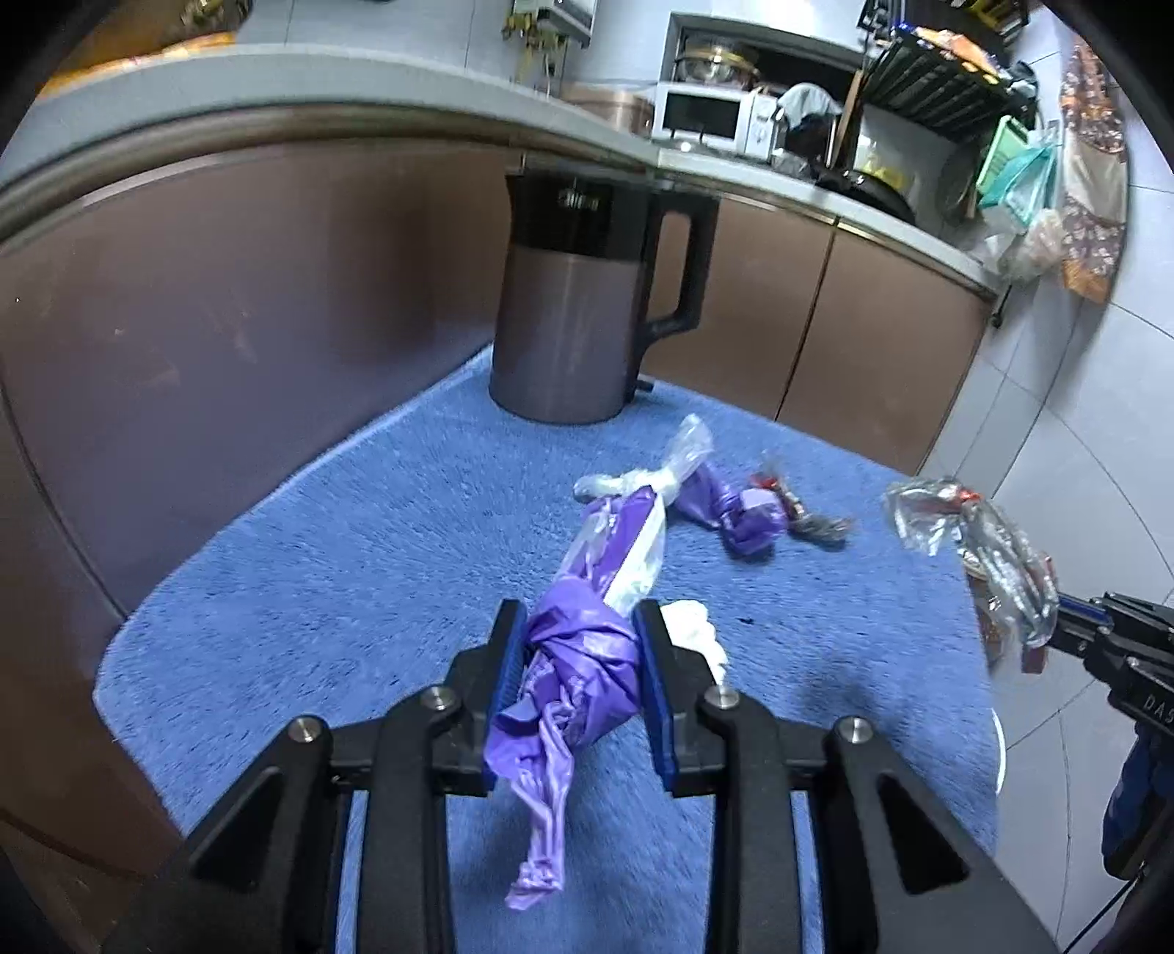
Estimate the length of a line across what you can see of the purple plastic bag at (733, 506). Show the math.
Actual size ≈ 7.9 cm
Edges: (690, 475), (775, 538)
Apparent size = √((775 - 690)² + (538 - 475)²) = 106 px
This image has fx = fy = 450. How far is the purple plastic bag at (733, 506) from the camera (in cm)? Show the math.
Depth = focal length · actual size / apparent size = 450 · 7.9 / 106 = 33.5 cm
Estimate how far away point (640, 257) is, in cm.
36.9
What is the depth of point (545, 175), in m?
0.304
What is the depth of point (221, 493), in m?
0.261
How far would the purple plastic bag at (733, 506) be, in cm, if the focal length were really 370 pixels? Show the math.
Depth = focal length · actual size / apparent size = 370 · 7.9 / 106 = 27.6 cm
